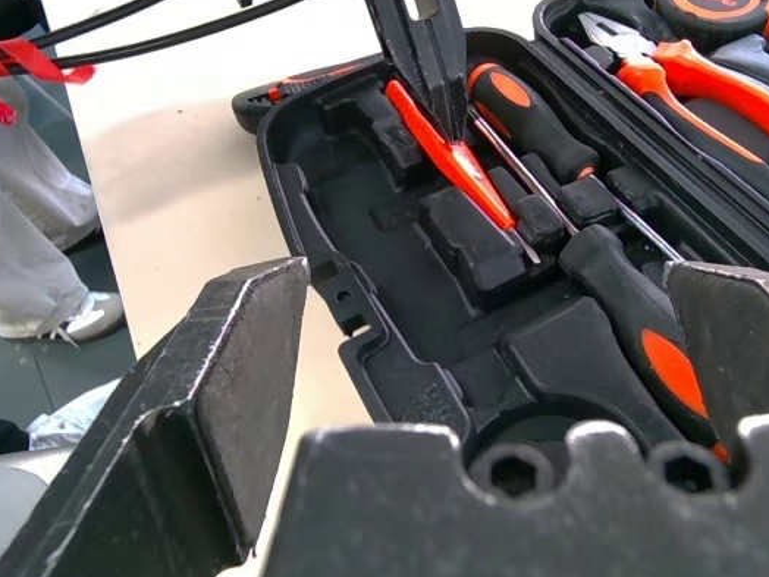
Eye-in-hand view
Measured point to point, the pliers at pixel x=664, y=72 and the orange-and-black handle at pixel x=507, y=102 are 0.067 meters apart.
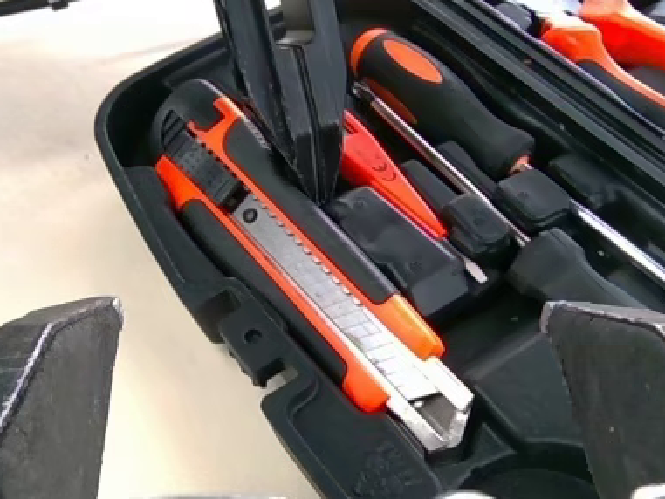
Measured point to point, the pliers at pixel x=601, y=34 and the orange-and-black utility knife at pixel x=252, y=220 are 0.145 meters apart.
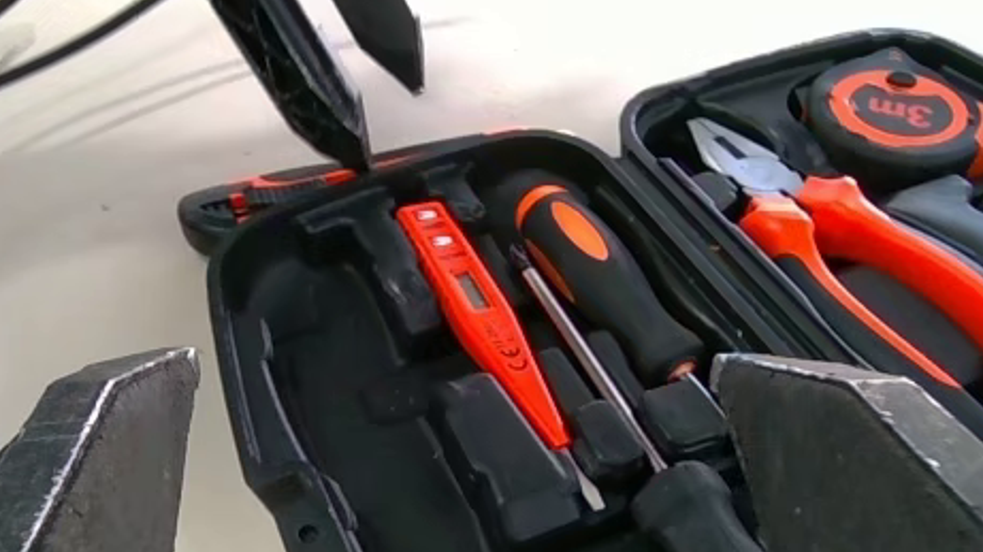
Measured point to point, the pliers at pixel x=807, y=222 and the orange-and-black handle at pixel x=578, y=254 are 0.064 meters apart.
